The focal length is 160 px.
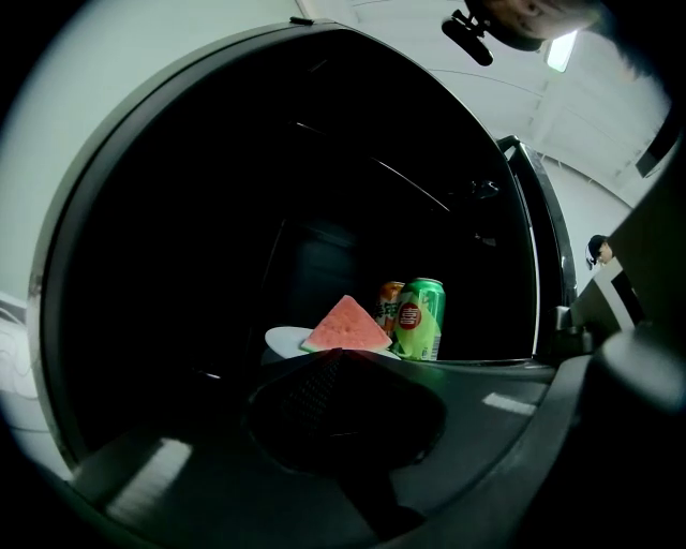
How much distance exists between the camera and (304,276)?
332 mm

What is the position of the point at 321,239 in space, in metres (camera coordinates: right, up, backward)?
(-0.051, 0.071, -0.353)

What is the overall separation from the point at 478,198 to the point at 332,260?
298mm

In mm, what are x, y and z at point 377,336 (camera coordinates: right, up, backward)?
(36, -69, -164)

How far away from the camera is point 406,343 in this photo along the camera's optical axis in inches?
7.22

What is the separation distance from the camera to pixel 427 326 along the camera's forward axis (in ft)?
0.59

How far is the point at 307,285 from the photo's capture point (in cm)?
33.1

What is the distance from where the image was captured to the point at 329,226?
35.8 cm

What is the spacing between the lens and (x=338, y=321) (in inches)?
6.54

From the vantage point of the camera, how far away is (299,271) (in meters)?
0.33

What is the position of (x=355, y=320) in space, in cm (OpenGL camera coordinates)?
(1.2, -5.2, -16.9)

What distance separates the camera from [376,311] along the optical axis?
0.26m

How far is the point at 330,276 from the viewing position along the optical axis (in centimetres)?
35.2
